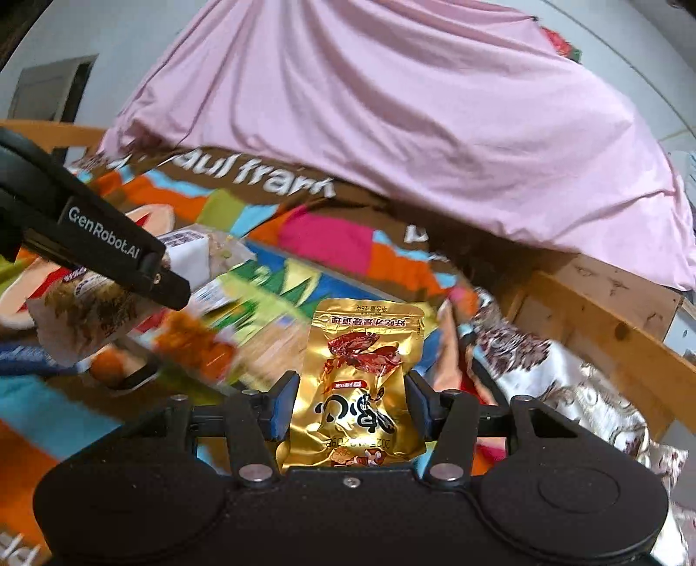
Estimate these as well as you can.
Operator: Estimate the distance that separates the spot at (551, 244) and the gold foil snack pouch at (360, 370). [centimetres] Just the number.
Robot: 54.6
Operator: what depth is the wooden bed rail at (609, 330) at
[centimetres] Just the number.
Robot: 33.8
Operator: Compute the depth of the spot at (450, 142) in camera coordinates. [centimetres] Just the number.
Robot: 54.4
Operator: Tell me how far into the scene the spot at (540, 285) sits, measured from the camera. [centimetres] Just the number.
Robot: 55.8
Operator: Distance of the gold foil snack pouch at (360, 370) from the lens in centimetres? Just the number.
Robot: 13.6
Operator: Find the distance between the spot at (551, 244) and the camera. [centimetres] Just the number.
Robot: 51.7
